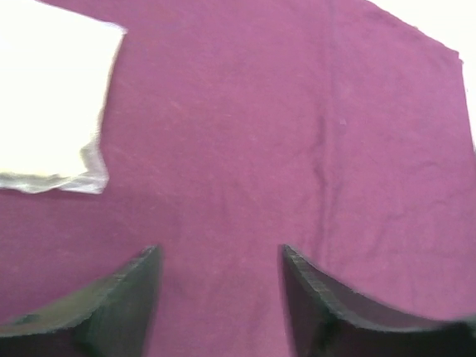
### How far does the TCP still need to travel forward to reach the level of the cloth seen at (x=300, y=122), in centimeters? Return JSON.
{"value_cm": 17.4}

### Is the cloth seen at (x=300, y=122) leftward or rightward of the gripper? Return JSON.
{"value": "right"}

